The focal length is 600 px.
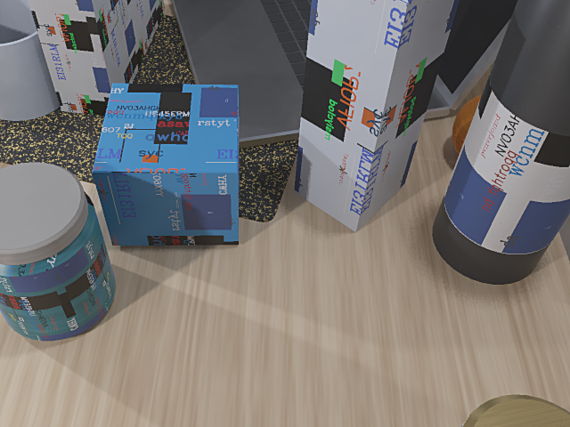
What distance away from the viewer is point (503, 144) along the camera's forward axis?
377 mm

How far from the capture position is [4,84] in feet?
1.73

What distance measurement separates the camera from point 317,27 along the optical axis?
0.39 m

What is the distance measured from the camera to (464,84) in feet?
1.87

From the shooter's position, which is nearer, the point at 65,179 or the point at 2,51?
the point at 65,179

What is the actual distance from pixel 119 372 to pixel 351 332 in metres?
0.16

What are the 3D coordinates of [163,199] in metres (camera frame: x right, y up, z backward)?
(-0.088, 0.010, -0.431)

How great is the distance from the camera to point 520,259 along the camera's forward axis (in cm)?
44.3

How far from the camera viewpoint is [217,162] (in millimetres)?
418

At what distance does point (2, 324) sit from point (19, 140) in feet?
0.62

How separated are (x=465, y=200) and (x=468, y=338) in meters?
0.10

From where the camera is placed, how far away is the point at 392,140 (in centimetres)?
44.1

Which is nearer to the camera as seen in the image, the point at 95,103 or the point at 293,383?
the point at 293,383

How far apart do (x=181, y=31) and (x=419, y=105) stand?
1.037ft

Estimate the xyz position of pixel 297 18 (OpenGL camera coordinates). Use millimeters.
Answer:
(15, 220, -672)

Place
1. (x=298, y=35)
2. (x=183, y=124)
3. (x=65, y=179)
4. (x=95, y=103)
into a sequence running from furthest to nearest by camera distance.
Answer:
(x=298, y=35)
(x=95, y=103)
(x=183, y=124)
(x=65, y=179)

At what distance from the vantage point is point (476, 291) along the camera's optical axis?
46.2cm
